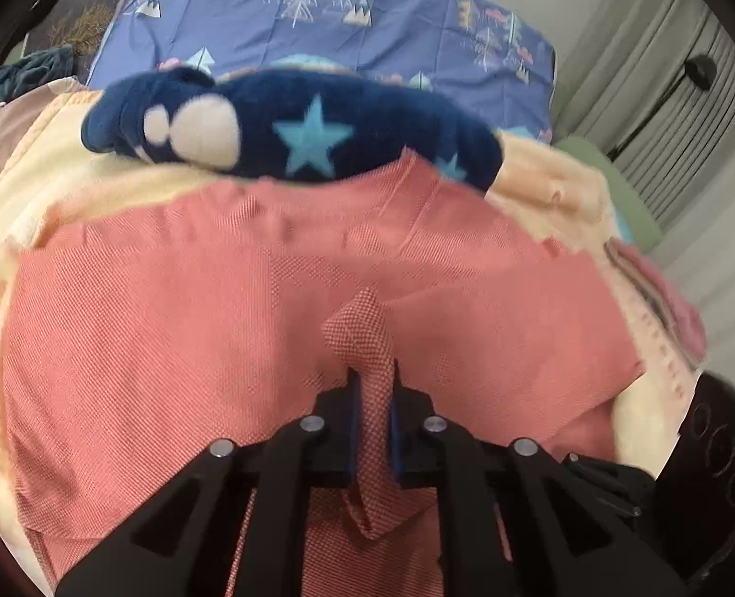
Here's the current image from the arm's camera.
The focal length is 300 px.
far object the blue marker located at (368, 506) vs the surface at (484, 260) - not in view
